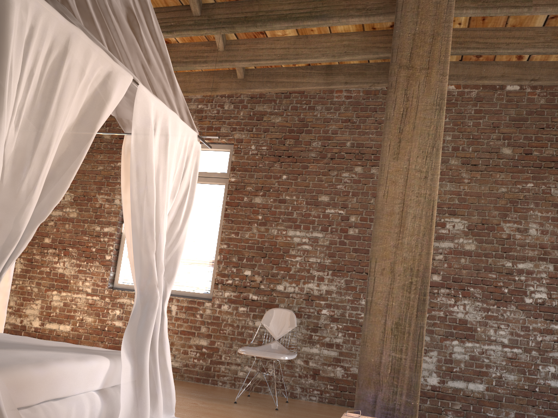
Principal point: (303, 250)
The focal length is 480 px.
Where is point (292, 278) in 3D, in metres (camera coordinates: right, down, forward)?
(-0.11, 0.30, 5.06)

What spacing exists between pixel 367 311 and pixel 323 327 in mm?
2720

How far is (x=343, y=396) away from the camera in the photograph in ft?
15.7

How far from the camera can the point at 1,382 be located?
2.09 metres

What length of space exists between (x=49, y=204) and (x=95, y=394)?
1.24 m

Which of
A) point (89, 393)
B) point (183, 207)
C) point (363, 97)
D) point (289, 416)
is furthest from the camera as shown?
point (363, 97)

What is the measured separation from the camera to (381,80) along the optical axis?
16.7 feet

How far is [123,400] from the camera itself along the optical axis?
288 cm

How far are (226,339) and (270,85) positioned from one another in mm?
2838

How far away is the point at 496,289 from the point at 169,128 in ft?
10.9

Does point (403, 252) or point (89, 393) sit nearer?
point (403, 252)

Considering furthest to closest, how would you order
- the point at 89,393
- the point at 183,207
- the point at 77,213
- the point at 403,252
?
the point at 77,213 → the point at 183,207 → the point at 89,393 → the point at 403,252

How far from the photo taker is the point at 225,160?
5.52 m

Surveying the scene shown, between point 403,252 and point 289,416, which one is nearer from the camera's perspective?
point 403,252

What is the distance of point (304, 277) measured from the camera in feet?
16.5

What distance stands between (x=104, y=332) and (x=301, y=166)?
289 centimetres

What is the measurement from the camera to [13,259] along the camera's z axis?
200 cm

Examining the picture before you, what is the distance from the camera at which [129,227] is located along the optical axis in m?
3.48

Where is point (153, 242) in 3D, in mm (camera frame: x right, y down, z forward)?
(-942, -51, 3037)

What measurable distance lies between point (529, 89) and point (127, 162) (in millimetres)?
3893

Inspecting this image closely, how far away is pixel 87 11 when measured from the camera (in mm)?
2978

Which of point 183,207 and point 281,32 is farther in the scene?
point 281,32

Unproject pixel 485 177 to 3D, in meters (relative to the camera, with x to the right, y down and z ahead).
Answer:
(1.82, -0.73, 4.78)
